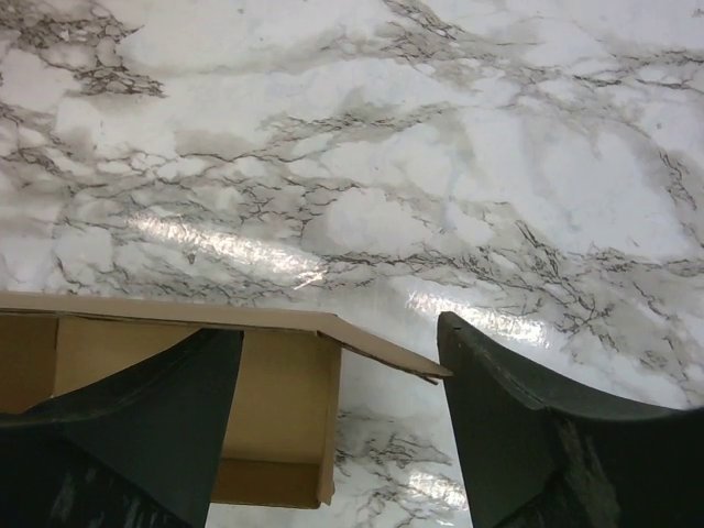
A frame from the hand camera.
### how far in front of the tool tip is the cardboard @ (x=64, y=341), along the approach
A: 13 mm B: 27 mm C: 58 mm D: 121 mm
C

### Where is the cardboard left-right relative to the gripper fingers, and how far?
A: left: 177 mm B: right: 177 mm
A

